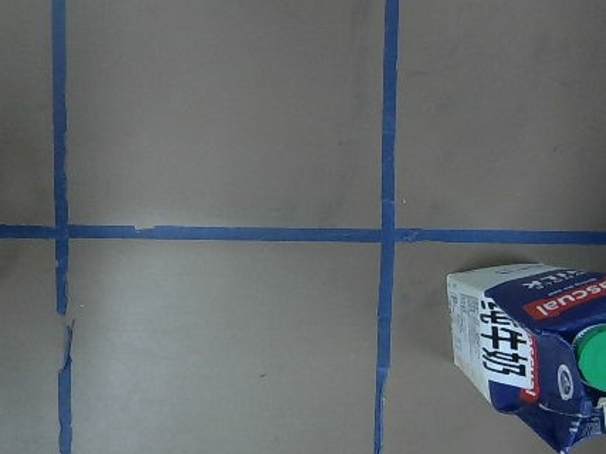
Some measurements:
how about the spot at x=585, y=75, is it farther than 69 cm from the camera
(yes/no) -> No
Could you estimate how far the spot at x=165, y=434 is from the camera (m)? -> The spot at x=165, y=434 sits about 0.510 m away.
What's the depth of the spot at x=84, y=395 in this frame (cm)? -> Roughly 51.1 cm.
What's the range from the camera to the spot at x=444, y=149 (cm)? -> It's 49.5 cm away.
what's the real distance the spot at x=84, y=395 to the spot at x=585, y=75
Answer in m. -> The distance is about 0.450 m.
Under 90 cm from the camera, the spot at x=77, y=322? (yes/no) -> Yes
